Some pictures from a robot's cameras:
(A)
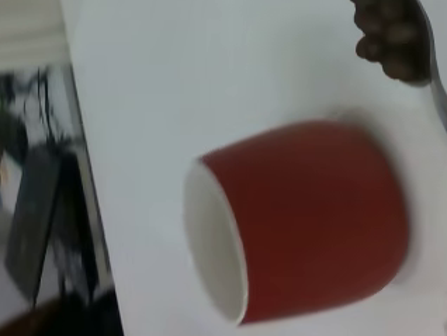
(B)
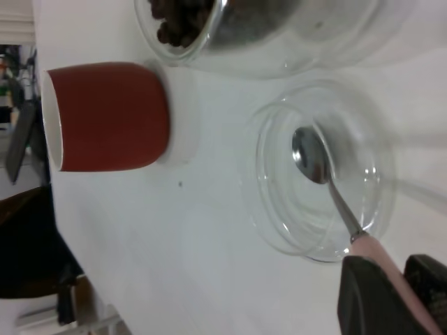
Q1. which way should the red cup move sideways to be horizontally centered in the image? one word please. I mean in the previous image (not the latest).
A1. left

